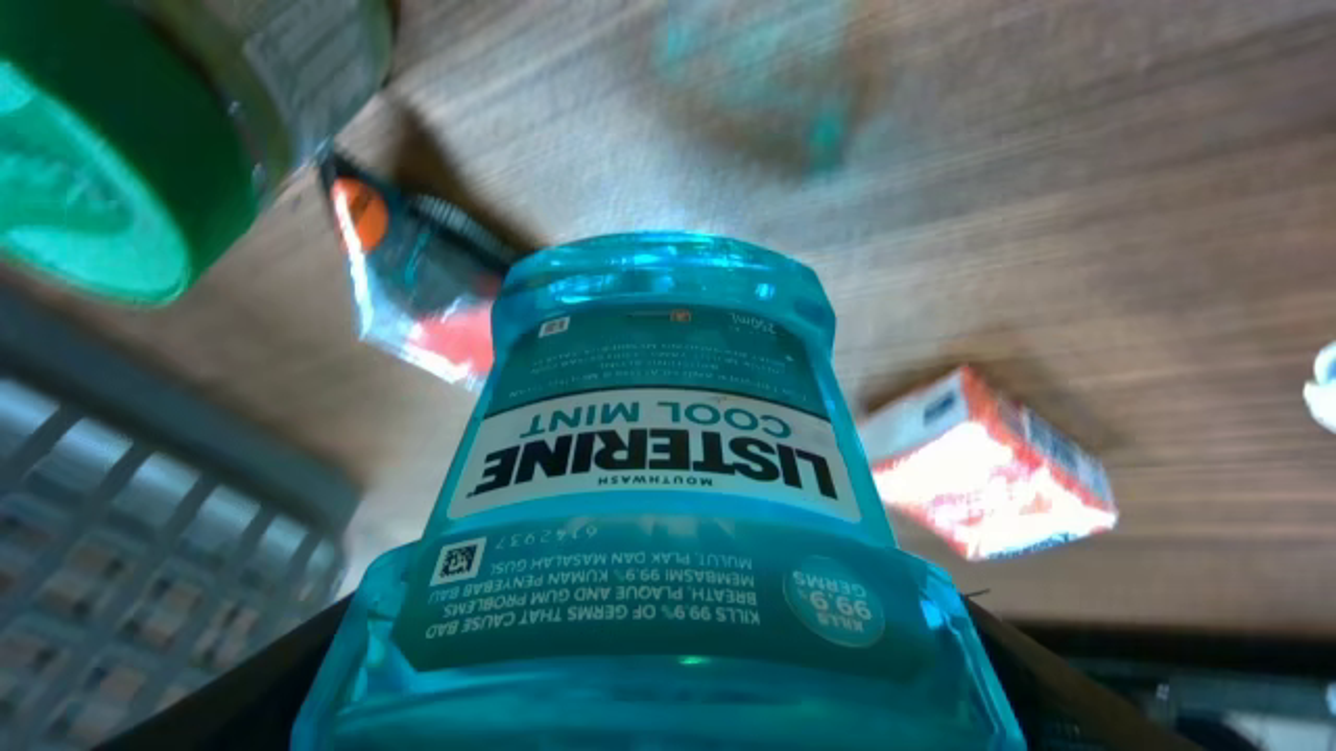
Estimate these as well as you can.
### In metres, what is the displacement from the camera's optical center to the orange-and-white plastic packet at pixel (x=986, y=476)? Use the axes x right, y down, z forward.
0.103, 0.033, 0.213

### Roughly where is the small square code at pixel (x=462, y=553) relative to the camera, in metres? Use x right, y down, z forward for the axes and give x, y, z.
-0.022, 0.020, 0.075

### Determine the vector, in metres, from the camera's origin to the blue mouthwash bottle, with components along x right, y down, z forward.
0.000, 0.021, 0.066

